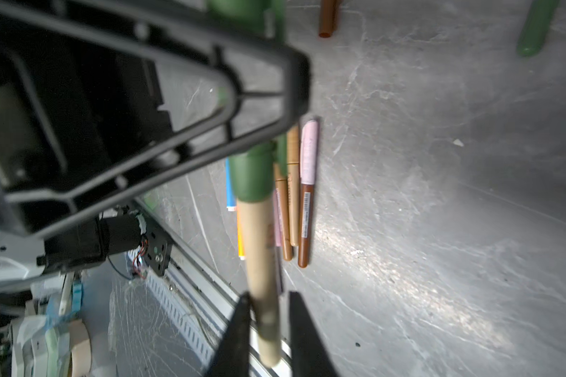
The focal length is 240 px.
Operator: Does the extended centerline of the gripper come within 0.02 m of the pink cap at (310, 129)? Yes or no?
Robot: no
Operator: How much further along its pointing direction must the tool tip go to reach the level of the pink cap at (310, 129)?
Robot: 0.160 m
